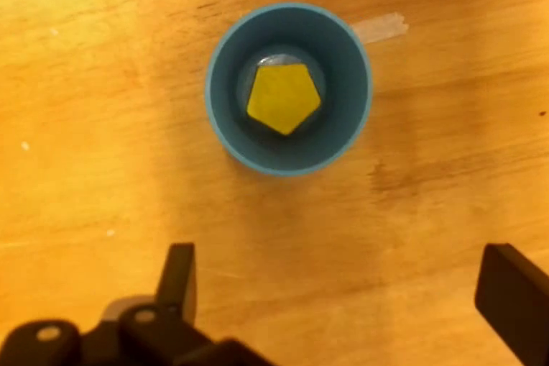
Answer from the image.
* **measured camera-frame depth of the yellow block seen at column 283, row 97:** 31.9 centimetres
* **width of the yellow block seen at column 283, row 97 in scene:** 4.1 centimetres
